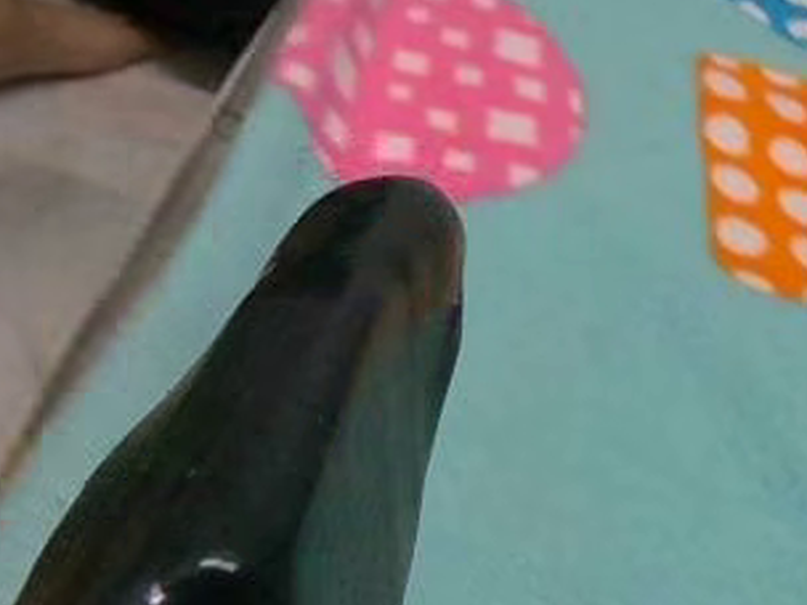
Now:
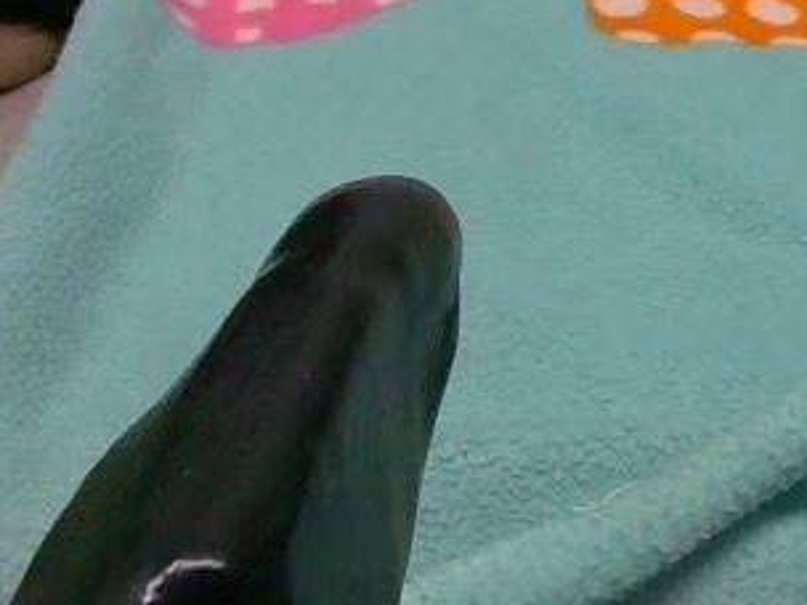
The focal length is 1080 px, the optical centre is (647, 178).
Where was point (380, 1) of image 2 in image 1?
[514, 180]
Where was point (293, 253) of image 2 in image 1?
on the gripper
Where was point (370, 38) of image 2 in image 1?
[497, 223]
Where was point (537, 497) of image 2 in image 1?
out of view
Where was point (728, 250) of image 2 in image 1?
out of view
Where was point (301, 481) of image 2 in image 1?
on the gripper
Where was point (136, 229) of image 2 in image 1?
hidden
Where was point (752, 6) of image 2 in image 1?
out of view
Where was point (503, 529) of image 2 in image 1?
out of view
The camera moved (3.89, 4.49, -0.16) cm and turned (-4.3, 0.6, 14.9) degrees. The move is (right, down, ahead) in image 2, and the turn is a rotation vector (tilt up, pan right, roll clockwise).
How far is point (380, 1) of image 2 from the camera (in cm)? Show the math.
Same point in image 1: (514, 180)
Lens distortion: small
Without the rotation = (514, 180) rotated by (4.3, -0.6, -14.9) degrees = (497, 135)
Parallax in y = 135 - 1 = 134 px
Pixels from centre = 135 - 178 = -43 px
Depth = (focal length · move down - pixels from centre · move ahead) / parallax = (1080 · 4.49 - (-43) · (-0.16)) / 134 = (4849.2 - 6.88) / 134 = 4842.32 / 134 = 36.1 cm
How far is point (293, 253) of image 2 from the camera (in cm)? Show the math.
Same point in image 1: it moves with the camera, so can't triangulate
Depth ≈ 8.3 cm
